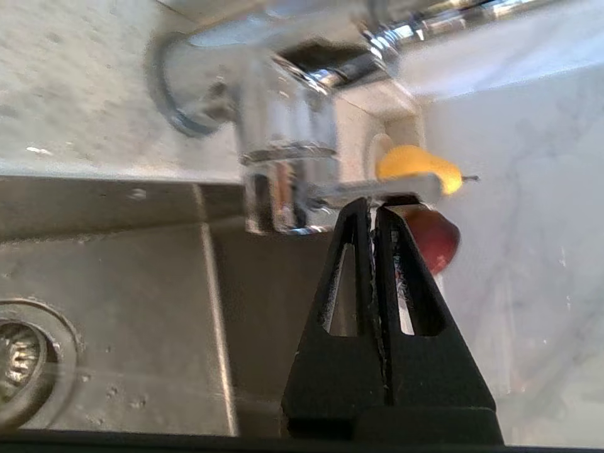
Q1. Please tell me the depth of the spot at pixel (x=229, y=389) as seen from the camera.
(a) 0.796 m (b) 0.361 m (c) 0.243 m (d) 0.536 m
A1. d

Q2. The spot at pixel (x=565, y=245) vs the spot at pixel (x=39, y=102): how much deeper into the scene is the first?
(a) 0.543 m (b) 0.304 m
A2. b

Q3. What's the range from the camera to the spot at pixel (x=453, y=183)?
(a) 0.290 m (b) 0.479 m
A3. b

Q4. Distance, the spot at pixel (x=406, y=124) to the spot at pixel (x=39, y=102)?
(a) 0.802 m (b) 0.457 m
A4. b

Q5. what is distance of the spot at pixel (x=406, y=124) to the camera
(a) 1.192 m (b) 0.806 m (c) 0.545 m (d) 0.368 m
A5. c

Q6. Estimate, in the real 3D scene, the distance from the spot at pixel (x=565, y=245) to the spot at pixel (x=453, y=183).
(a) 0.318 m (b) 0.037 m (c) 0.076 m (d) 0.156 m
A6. d

